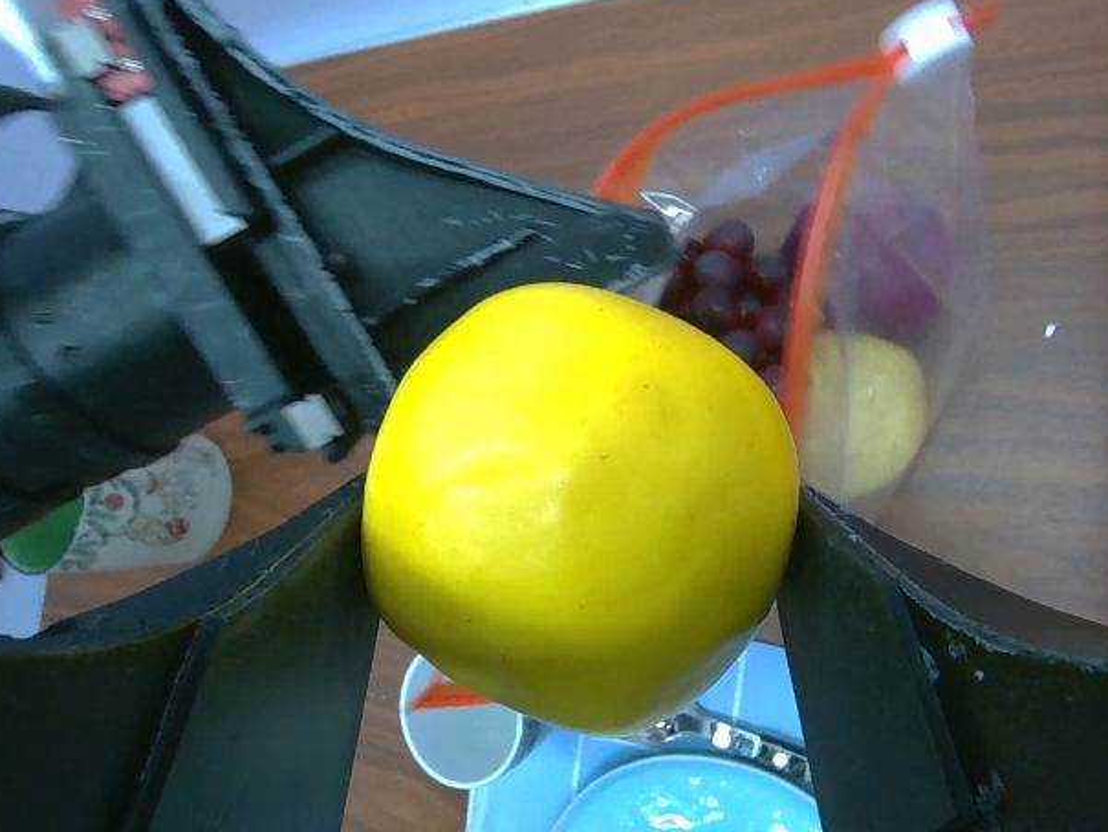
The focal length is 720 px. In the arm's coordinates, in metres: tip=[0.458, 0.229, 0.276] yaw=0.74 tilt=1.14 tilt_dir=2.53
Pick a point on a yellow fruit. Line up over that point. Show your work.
Yellow fruit: pixel (579, 521)
Where the gripper would land: (581, 490)
Gap right in the image ≈ 0.022 m
Gap up in the image ≈ -0.008 m
Image right, in the arm's axes = (cos(yaw), sin(yaw)) = (cos(0.74), sin(0.74)) = (0.738, 0.674)
Image up, in the arm's axes = (-sin(yaw), cos(yaw)) = (-0.674, 0.738)
Move = gap right * image right + gap up * image up = 0.022 * (0.738, 0.674) + (-0.008) * (-0.674, 0.738) = (0.022, 0.009) m
New position = tip + move = (0.458, 0.229) + (0.022, 0.009) = (0.480, 0.238) m
Distance to move = sqrt(0.022^2 + 0.009^2) = 0.024 m
Lined up before moving (within 0.02 m)? 0.024 >= 0.02, so no
